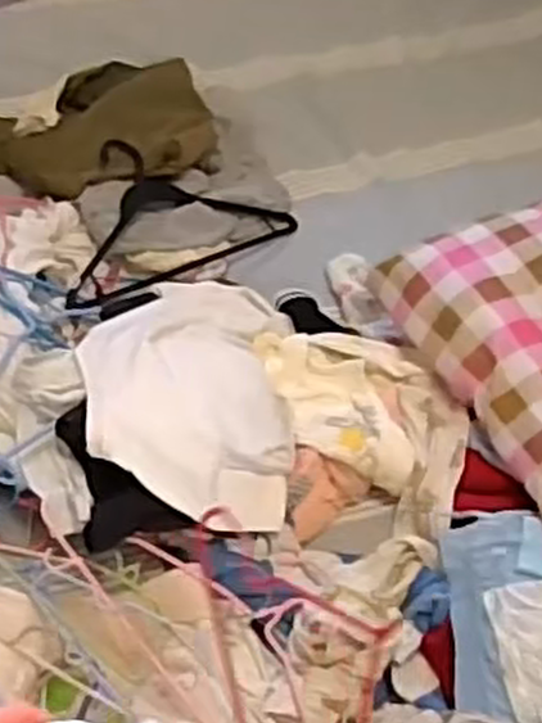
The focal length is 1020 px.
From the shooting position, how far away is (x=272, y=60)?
1.46 meters

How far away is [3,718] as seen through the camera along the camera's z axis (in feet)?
1.41

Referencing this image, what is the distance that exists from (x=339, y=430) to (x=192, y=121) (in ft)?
1.51

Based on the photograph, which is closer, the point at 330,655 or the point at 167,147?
the point at 330,655

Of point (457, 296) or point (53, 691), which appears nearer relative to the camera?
point (53, 691)

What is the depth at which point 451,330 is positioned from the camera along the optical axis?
1097 mm

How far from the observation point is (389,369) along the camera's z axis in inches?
44.75

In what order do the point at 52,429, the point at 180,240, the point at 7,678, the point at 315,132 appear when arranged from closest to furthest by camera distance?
the point at 7,678 → the point at 52,429 → the point at 180,240 → the point at 315,132

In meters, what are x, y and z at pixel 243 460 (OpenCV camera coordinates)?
(-0.027, 0.095, 0.973)

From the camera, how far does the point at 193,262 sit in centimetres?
124.6

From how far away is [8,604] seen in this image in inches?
36.13

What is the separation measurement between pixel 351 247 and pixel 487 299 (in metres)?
0.27

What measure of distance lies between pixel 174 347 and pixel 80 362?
0.322 feet

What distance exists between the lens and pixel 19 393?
3.349 ft

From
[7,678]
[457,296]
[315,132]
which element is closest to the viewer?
[7,678]

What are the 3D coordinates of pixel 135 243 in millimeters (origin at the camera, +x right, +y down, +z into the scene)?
(-162, -141, 1217)

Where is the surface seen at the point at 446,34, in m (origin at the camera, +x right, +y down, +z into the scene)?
(0.254, -0.477, 1.535)

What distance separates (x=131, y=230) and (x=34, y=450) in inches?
13.14

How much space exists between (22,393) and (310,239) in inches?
18.37

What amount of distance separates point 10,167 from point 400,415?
596 millimetres

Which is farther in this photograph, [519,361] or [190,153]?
[190,153]

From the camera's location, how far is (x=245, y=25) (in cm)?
147.5

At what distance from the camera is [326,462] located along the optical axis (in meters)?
1.06
